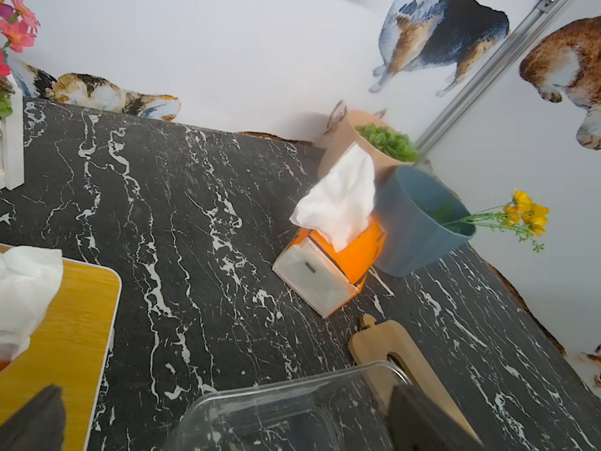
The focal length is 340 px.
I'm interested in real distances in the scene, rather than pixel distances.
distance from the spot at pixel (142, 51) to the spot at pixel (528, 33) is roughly 0.77m
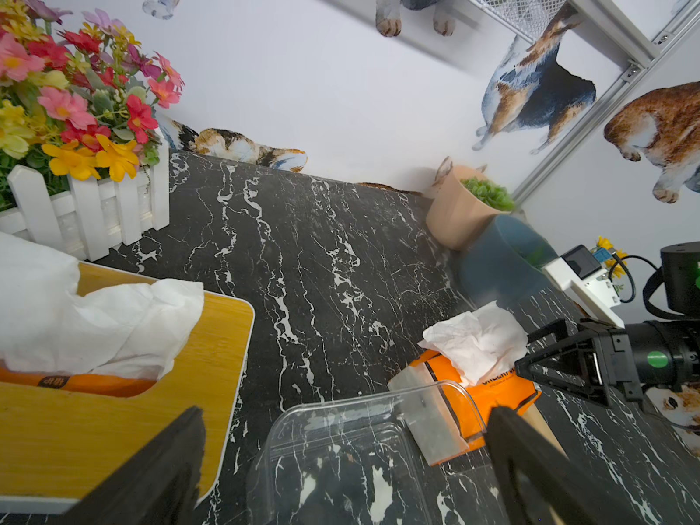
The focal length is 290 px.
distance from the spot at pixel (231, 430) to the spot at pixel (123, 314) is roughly 0.15m
